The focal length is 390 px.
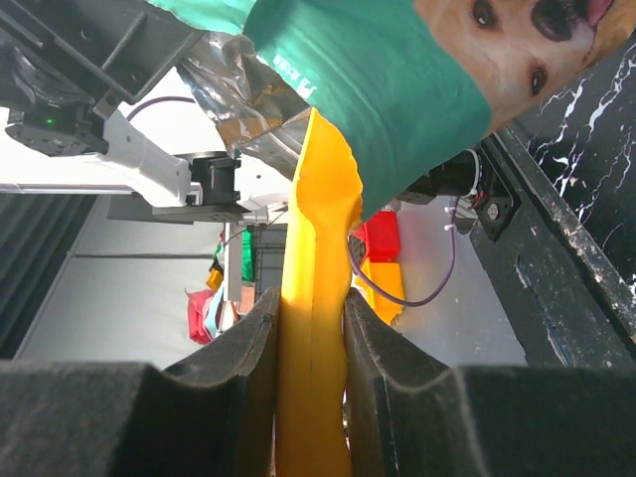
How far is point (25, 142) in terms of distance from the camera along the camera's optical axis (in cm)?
33.0

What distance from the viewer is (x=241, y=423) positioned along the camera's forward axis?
60 mm

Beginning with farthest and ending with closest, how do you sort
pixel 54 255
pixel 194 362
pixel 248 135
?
pixel 54 255
pixel 248 135
pixel 194 362

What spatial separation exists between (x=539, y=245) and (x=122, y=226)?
3774 millimetres

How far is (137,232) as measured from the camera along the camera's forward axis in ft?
11.671

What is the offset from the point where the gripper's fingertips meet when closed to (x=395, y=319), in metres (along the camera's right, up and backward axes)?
(0.182, -0.162, -0.769)

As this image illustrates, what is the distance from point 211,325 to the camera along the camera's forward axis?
2.544m

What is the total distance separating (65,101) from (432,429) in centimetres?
35.1

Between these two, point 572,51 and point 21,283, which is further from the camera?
point 21,283

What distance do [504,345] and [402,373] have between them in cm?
45.8

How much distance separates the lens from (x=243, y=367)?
74mm

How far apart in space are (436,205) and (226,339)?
2.095ft

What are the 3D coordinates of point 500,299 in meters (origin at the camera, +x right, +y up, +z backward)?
(0.223, -0.070, -0.475)

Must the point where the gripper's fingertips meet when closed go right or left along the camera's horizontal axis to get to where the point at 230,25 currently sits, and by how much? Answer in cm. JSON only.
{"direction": "left", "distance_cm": 3.2}

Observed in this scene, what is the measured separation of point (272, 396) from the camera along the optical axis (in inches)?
4.04

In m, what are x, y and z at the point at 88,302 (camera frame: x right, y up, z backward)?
(-1.829, -0.479, -3.078)

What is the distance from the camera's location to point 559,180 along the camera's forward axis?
373 mm

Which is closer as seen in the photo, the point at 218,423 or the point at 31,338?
the point at 218,423

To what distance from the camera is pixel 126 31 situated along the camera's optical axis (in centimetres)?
19.8

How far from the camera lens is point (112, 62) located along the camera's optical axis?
21.2 cm

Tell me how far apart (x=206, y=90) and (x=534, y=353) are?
1.320 ft

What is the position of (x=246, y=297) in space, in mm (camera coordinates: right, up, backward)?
(-498, -383, -2714)

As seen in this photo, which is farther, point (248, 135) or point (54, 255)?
point (54, 255)

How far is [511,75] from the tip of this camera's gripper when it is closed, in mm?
117

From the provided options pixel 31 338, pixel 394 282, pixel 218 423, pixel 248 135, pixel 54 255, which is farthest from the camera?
pixel 54 255

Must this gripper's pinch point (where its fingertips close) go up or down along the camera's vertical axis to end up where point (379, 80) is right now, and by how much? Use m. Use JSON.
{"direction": "up", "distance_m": 0.078}
